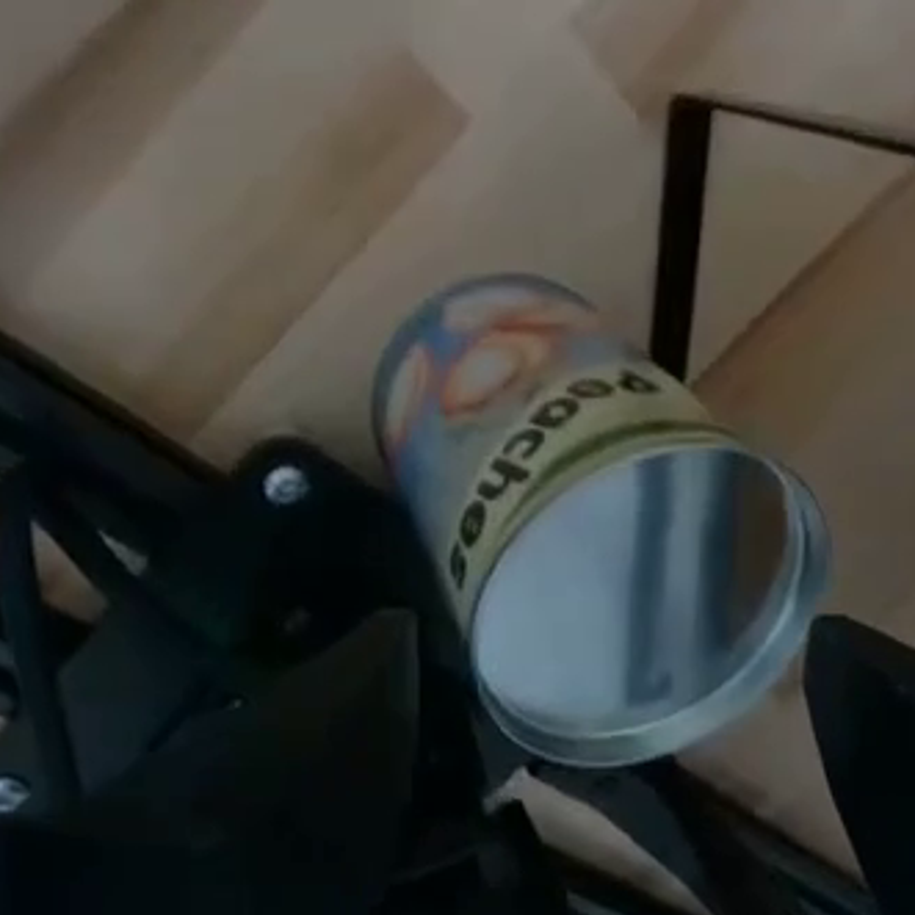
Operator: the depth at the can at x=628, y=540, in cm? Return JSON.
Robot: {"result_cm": 15.9}
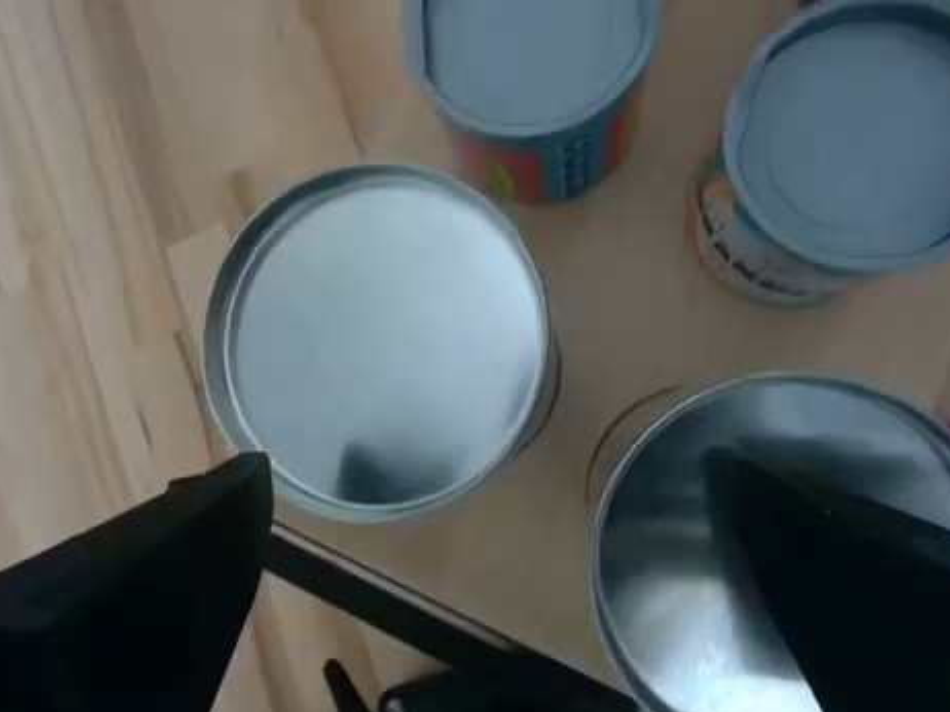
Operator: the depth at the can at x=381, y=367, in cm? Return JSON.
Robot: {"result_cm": 13.3}
